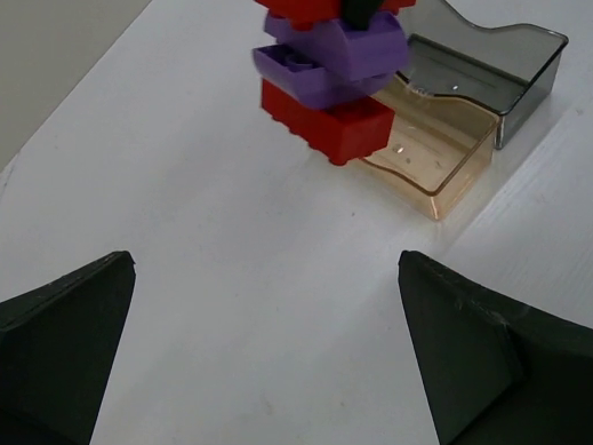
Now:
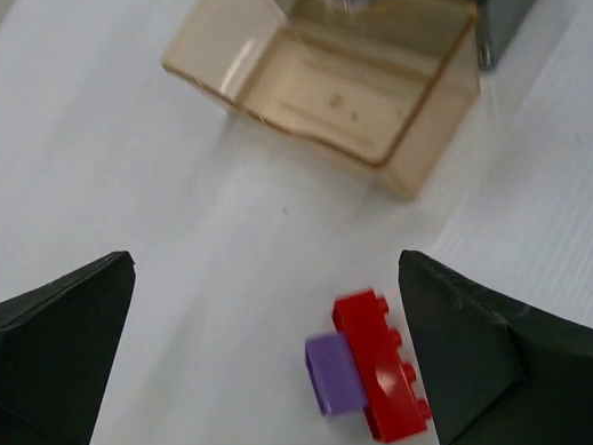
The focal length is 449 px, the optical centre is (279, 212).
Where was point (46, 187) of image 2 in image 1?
[160, 166]
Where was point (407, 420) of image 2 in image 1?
hidden
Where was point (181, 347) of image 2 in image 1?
[267, 292]
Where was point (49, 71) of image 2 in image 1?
[168, 79]
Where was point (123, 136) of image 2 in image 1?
[232, 141]
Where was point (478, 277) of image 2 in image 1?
[474, 270]
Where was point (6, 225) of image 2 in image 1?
[121, 190]
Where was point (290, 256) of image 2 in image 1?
[354, 243]
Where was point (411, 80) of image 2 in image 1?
[449, 145]
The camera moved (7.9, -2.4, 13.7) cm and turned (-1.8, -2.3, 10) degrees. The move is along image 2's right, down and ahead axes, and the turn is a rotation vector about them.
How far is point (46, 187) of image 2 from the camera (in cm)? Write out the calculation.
Same point in image 1: (160, 166)
Lens distortion: small
With the camera's turn undone = (160, 166) rotated by (1.8, 2.3, -10) degrees = (171, 172)
Disparity in x = 171 - 46 = 125 px
Pixels from centre = 171 - 279 = -108 px
Depth = (focal length * move right - pixels from centre * move ahead) / disparity = (449 * 7.9 - (-108) * 13.7) / 125 = (3547.1 - (-1479.6)) / 125 = 5026.7 / 125 = 40.2 cm
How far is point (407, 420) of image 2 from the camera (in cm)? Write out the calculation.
Same point in image 1: hidden, so can't triangulate
Depth ~ 17.8 cm
